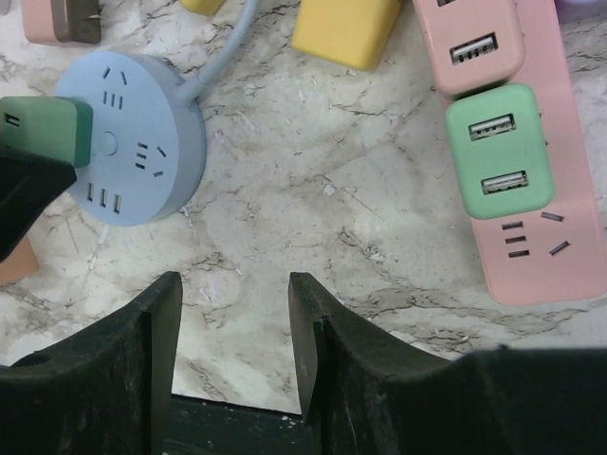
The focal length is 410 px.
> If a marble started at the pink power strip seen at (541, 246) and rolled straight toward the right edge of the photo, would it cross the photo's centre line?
no
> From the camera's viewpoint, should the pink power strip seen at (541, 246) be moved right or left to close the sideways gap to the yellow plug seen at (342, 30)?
left
